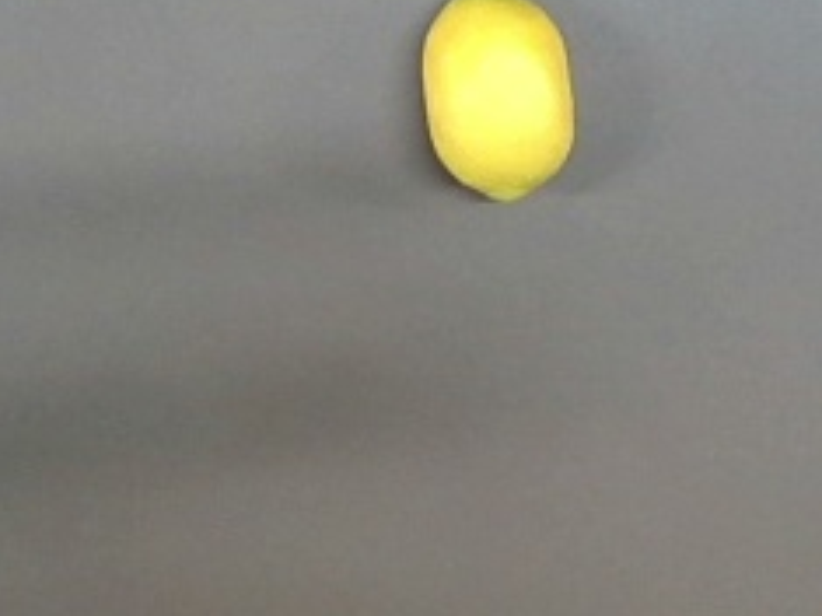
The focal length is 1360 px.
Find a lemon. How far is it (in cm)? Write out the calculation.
Pixel: (494, 57)
Endpoints: (424, 87), (568, 87)
Apparent size = 568 - 424 = 144 px
Actual size ~ 5.7 cm
Distance from the camera = focal length * actual size / apparent size = 1360 * 5.7 / 144 = 53.8 cm
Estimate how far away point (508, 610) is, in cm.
63.1
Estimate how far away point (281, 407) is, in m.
0.61
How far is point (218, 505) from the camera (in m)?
0.62
